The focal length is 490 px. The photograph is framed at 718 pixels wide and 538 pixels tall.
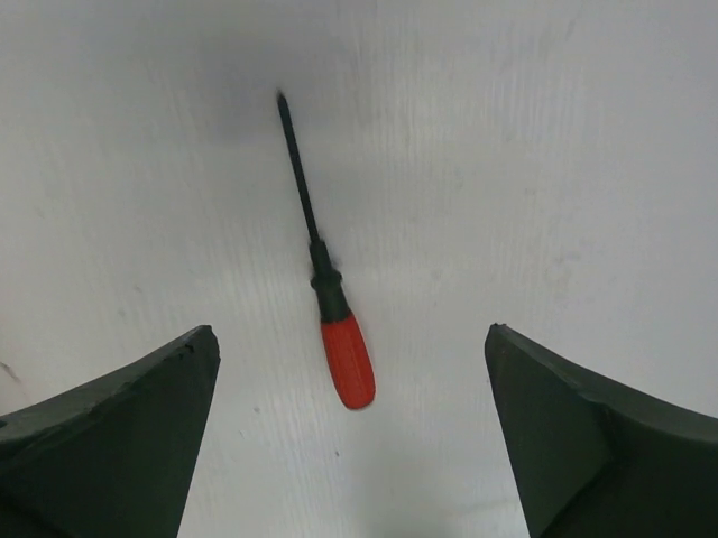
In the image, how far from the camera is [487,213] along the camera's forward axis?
9.99 inches

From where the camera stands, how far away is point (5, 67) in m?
0.197

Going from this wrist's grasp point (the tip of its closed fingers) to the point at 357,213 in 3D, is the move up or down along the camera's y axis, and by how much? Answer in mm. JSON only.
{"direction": "up", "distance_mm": 47}

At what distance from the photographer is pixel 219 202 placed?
0.232 m

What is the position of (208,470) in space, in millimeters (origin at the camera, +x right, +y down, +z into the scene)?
(-94, 125, 298)

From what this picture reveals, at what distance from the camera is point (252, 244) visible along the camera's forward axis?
243 millimetres

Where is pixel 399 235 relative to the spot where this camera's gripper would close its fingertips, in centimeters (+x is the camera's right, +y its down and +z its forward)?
(2.3, -3.6, 10.2)

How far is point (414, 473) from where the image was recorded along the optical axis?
12.74 inches

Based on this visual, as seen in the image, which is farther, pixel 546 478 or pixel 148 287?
pixel 148 287

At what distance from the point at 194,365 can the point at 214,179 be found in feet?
0.410

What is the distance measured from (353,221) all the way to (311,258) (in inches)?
1.12

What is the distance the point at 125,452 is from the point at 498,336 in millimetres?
96

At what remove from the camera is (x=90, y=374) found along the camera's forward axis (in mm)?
259

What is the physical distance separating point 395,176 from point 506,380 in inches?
5.36

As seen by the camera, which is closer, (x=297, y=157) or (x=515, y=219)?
(x=297, y=157)

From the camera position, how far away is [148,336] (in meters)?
0.255

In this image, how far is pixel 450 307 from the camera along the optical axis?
27.3 centimetres

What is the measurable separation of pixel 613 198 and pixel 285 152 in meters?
0.176

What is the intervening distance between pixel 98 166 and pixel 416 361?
194 millimetres

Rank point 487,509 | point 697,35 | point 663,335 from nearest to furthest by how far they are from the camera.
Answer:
1. point 697,35
2. point 663,335
3. point 487,509

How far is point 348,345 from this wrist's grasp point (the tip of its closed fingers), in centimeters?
10.8

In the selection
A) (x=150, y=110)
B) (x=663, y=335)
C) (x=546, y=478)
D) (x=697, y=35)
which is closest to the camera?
(x=546, y=478)

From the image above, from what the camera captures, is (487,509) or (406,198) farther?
(487,509)

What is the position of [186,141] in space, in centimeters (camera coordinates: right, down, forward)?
(-7.8, -5.8, 21.9)

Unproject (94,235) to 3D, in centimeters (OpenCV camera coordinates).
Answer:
(-12.6, -1.6, 23.0)

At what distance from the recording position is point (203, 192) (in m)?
0.229

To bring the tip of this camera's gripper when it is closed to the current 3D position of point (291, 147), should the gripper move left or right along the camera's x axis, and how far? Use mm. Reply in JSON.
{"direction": "left", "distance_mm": 30}
